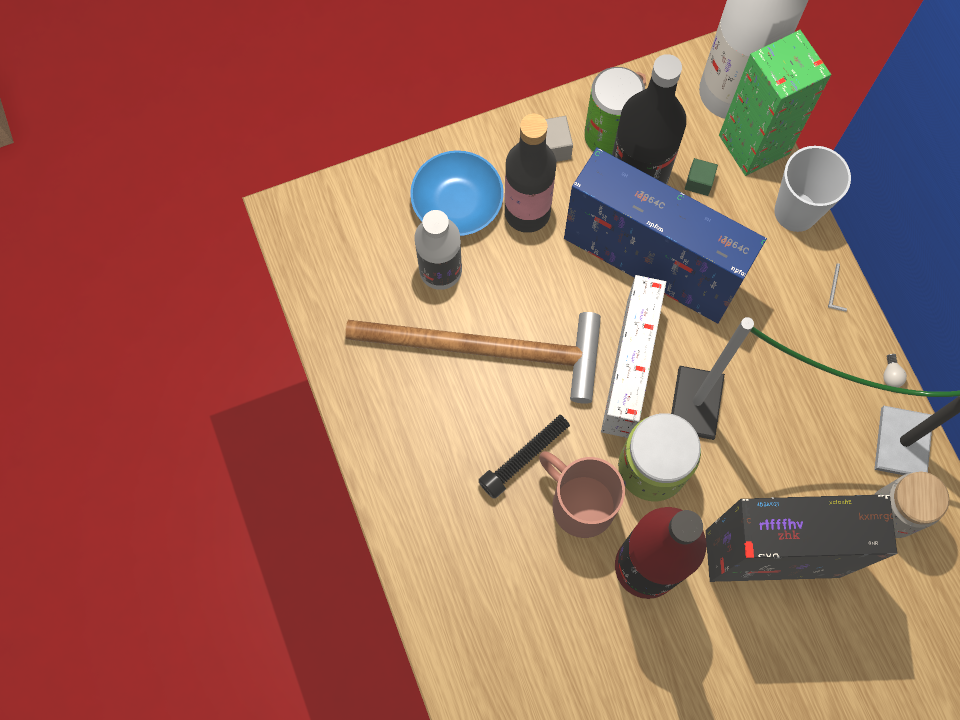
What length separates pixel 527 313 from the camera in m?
1.508

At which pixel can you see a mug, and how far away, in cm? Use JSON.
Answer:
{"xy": [584, 494], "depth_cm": 143.7}

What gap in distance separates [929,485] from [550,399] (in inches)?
17.56

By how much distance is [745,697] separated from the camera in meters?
1.371

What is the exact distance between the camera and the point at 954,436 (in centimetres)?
222.5

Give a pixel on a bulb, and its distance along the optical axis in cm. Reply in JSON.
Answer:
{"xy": [894, 372], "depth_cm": 145.5}

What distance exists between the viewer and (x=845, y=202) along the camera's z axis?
2312 millimetres

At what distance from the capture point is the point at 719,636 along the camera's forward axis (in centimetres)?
139.1

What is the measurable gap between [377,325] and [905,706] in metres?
0.760

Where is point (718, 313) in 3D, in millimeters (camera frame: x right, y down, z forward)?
(293, -57, 1472)

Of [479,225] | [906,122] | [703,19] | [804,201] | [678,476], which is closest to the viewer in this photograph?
[678,476]

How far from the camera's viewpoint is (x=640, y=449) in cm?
133.8

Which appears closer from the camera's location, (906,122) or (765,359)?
(765,359)

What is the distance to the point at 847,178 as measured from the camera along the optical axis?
1445 millimetres

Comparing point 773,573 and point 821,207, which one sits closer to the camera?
point 773,573

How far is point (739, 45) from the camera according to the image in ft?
4.679

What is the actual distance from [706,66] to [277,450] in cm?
121.1

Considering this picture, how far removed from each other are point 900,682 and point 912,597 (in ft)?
0.324

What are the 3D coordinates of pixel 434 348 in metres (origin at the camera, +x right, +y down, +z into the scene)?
(-0.056, -0.014, 1.479)
